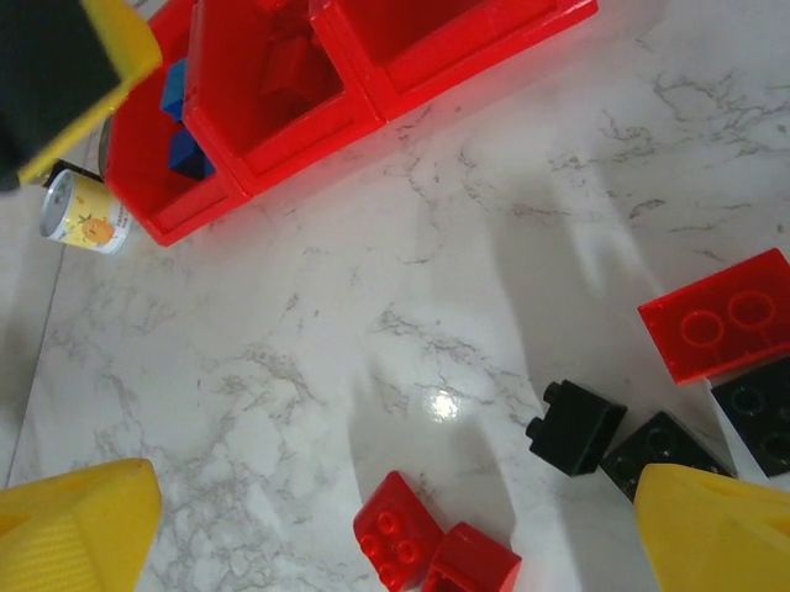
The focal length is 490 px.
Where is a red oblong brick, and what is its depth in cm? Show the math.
Position in the image: (716, 315)
Edges: (709, 276), (747, 365)
Apparent size = sqrt((747 - 709)**2 + (365 - 276)**2) = 97 px
Actual size ~ 3.3 cm
Depth = focal length * actual size / apparent size = 490 * 3.3 / 97 = 16.7 cm
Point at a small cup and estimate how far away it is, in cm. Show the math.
Position in the image: (80, 210)
Edges: (45, 195), (129, 229)
Apparent size = sqrt((129 - 45)**2 + (229 - 195)**2) = 91 px
Actual size ~ 9.6 cm
Depth = focal length * actual size / apparent size = 490 * 9.6 / 91 = 51.7 cm
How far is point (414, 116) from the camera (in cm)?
30.8
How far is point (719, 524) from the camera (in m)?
0.071
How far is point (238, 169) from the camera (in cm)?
33.3
